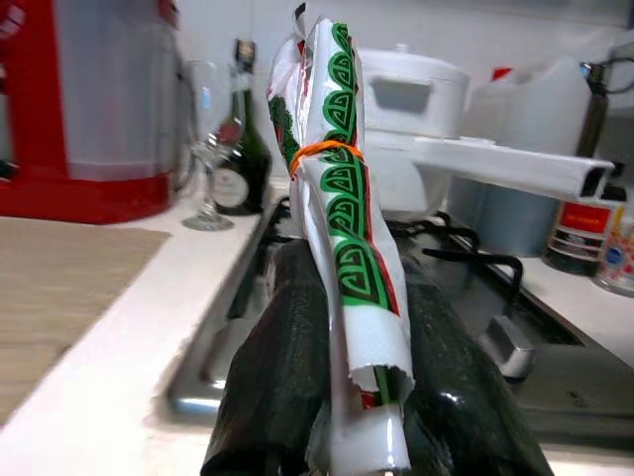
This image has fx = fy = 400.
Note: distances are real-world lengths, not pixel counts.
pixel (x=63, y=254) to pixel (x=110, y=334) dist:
6.1 inches
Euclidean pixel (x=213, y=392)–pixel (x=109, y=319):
4.4 inches
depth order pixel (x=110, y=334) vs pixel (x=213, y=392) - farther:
pixel (x=110, y=334)
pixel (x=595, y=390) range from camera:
8.1 inches
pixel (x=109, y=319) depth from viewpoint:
10.1 inches
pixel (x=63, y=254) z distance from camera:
13.8 inches
